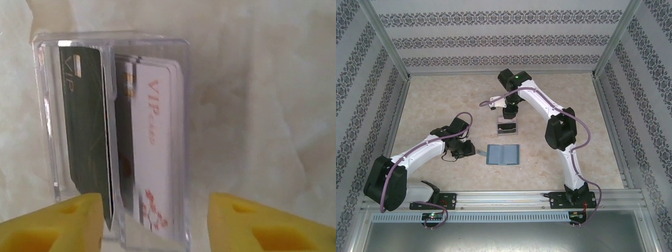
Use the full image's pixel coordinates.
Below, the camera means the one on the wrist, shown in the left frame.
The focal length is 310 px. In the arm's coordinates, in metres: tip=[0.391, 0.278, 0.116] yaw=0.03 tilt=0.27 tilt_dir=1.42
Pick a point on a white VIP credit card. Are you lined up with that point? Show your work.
White VIP credit card: pixel (161, 143)
Where the gripper would land: (149, 148)
Offset right in the image ≈ 0.005 m
Offset up in the image ≈ 0.004 m
Image right, in the arm's axes = (cos(yaw), sin(yaw)) = (cos(0.03), sin(0.03)) = (1.000, 0.030)
Image up, in the arm's axes = (-sin(yaw), cos(yaw)) = (-0.030, 1.000)
Move = offset right × image right + offset up × image up = 0.005 × (1.000, 0.030) + 0.004 × (-0.030, 1.000) = (0.005, 0.004) m
Goal = tip + move = (0.391, 0.278) + (0.005, 0.004) = (0.396, 0.282) m
Distance to move = √(0.005² + 0.004²) = 0.006 m
Lined up (within 0.02 m)? 0.006 < 0.02, so yes
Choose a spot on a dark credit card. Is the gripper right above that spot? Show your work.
Dark credit card: pixel (87, 127)
Where the gripper would land: (149, 148)
Offset right in the image ≈ -0.032 m
Offset up in the image ≈ 0.004 m
Image right, in the arm's axes = (cos(yaw), sin(yaw)) = (cos(0.03), sin(0.03)) = (1.000, 0.030)
Image up, in the arm's axes = (-sin(yaw), cos(yaw)) = (-0.030, 1.000)
Move = offset right × image right + offset up × image up = -0.032 × (1.000, 0.030) + 0.004 × (-0.030, 1.000) = (-0.032, 0.003) m
Goal = tip + move = (0.391, 0.278) + (-0.032, 0.003) = (0.359, 0.281) m
Distance to move = √((-0.032)² + 0.003²) = 0.032 m
Lined up (within 0.02 m)? 0.032 ≥ 0.02, so no
